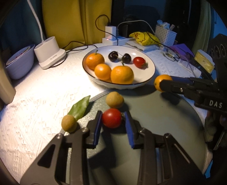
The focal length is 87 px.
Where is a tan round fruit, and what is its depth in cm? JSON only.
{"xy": [115, 99], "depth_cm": 12.5}
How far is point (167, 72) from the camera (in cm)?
23.0
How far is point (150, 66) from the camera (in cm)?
20.4
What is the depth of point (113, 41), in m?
0.30
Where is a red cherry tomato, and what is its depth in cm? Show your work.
Pixel: (112, 117)
Edges: (112, 107), (112, 128)
Size in pixels = 128 - 107 = 21 px
Actual size ≈ 2.7 cm
Distance = focal length · actual size / size in pixels = 87 · 2.7 / 21 = 11.2 cm
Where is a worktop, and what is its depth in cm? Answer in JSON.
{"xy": [42, 92], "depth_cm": 15.2}
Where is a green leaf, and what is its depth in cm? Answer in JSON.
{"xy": [80, 108], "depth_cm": 13.2}
